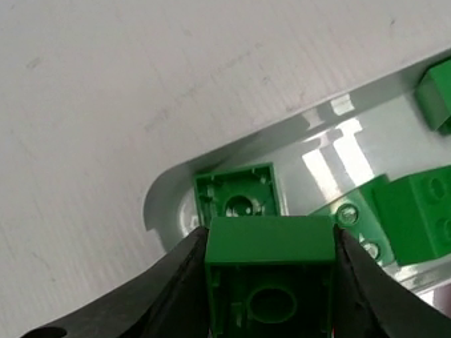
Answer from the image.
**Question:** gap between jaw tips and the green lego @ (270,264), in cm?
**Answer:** 2.2cm.

